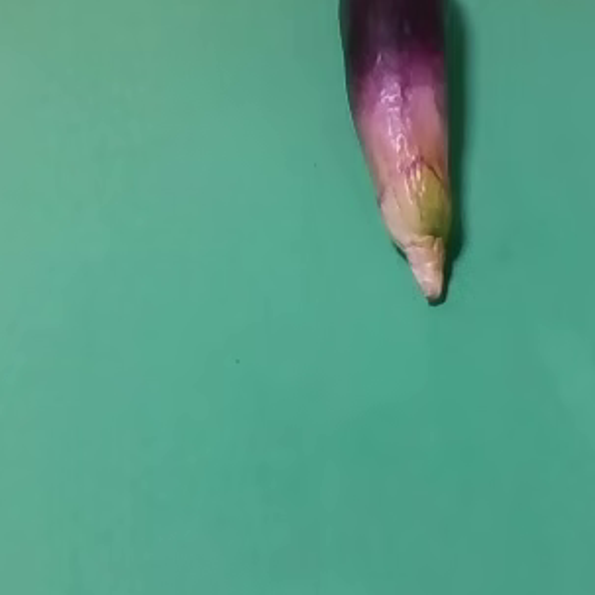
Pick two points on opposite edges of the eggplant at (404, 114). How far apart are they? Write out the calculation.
Real size ≈ 3.6 cm
Edges: (353, 115), (447, 114)
Size in the image = sqrt((447 - 353)^2 + (115 - 114)^2) = 94 px
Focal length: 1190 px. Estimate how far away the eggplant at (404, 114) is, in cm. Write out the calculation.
Distance = focal length * real size / size in the image = 1190 * 3.6 / 94 = 45.6 cm
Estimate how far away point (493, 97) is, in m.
0.484
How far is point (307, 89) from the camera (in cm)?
48.2
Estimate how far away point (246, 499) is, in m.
0.382
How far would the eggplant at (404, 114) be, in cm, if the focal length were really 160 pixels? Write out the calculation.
Distance = focal length * real size / size in the image = 160 * 3.6 / 94 = 6.1 cm
